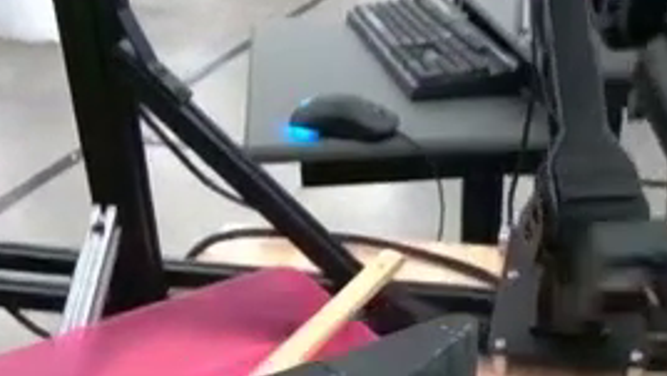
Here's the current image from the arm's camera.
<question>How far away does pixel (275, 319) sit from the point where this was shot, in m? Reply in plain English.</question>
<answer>Looks like 0.658m.</answer>
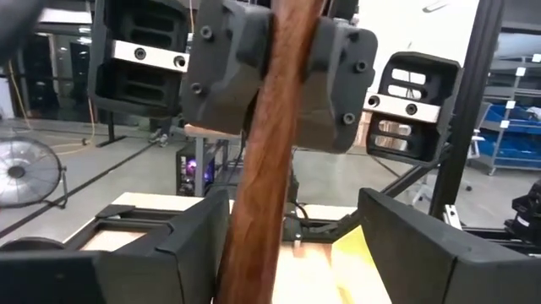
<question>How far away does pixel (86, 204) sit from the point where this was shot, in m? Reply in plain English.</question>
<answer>Looks like 2.288m.</answer>
